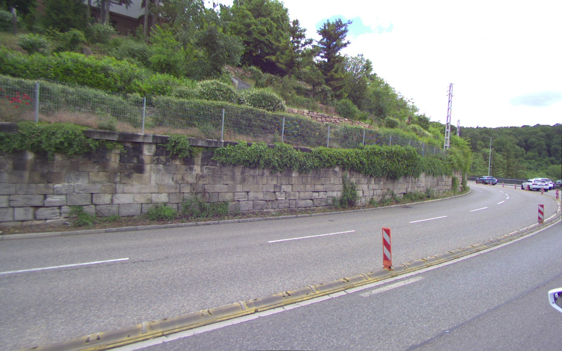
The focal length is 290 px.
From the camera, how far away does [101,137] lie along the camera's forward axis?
318 inches

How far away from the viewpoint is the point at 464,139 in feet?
104

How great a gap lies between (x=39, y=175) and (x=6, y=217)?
4.03 feet

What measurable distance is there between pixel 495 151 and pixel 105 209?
3753 inches

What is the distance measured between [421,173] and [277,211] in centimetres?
1258

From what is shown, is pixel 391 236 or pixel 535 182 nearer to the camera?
pixel 391 236

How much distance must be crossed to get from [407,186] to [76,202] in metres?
16.6

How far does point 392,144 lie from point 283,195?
757cm

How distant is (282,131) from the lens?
40.2ft

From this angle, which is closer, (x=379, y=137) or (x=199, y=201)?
(x=199, y=201)

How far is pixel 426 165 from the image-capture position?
19.7 m

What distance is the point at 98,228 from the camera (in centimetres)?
786

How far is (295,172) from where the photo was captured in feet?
39.2

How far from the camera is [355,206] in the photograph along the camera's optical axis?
45.3 feet

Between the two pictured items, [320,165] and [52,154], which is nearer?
[52,154]

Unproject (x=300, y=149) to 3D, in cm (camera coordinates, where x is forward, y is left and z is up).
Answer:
(1189, -71, 113)

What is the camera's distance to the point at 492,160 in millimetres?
77019

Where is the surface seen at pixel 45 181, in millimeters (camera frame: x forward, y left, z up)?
(7700, 6345, -99)

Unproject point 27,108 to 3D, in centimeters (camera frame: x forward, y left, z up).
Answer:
(783, 696, 179)

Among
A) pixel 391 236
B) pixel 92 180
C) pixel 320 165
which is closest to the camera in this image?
pixel 391 236

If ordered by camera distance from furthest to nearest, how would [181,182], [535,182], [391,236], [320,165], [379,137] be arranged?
1. [535,182]
2. [379,137]
3. [320,165]
4. [181,182]
5. [391,236]

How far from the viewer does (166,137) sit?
8.94 meters

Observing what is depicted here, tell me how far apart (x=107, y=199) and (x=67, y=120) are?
7.68ft
